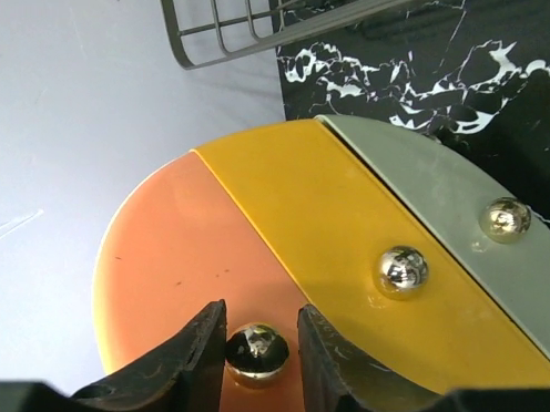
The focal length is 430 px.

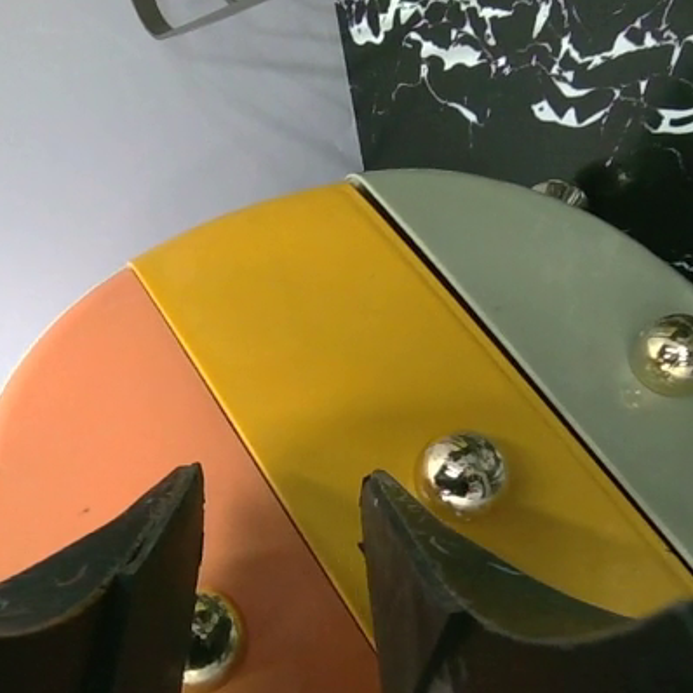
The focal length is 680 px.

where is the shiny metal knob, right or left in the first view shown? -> Right.
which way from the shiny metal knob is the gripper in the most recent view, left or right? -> Right.
